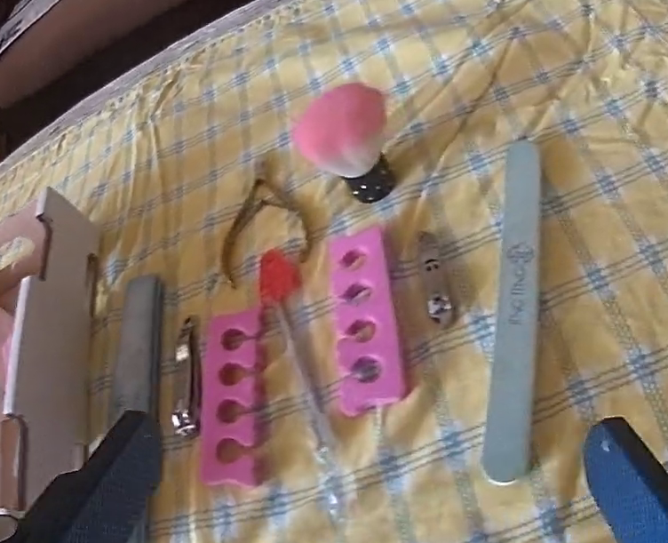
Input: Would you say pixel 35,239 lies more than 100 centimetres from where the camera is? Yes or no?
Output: No.
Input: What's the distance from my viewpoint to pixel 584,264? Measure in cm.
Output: Roughly 23.5 centimetres from the viewpoint.
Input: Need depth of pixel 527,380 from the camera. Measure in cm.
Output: It's about 21.4 centimetres away.
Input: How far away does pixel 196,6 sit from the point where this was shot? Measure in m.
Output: 0.927 metres.
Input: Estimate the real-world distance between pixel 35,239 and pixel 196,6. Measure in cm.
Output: My estimate is 71.9 centimetres.
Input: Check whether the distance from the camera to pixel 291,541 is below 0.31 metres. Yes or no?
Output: Yes.
